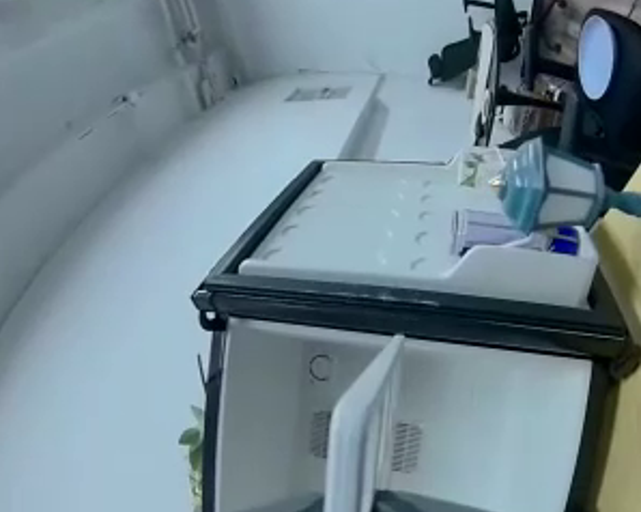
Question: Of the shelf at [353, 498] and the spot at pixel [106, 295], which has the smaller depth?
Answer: The shelf at [353, 498]

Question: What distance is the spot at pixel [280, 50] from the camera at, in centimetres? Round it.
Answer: 290 cm

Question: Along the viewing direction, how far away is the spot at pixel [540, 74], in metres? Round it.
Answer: 0.97 m

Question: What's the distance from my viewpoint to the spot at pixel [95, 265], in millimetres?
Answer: 1540 mm

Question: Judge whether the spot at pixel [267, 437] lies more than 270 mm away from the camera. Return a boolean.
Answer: True

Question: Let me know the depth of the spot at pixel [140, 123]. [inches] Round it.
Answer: 88 in

